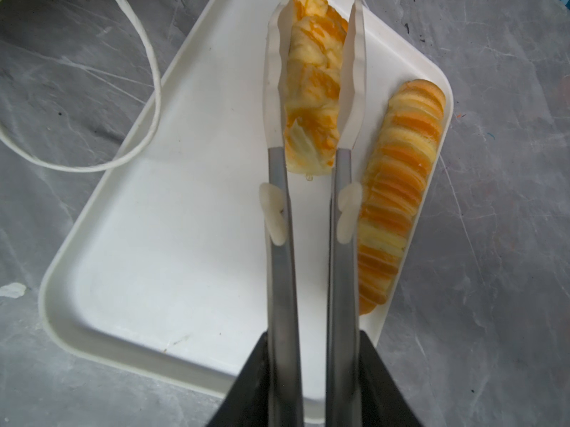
Compared to the tray near <176, 240>, does the twist near <312, 93> lie to the left or the right in this wrist-camera image? Right
Horizontal direction for moving the ridged loaf near <395, 192> to the tray near <176, 240>? (left/right) Left
robot gripper, reach the twist near <312, 93>: which vertical image direction? Up
Judging by the image, which way, down or up, should the ridged loaf near <395, 192> go to reach the twist near <312, 93>? Up
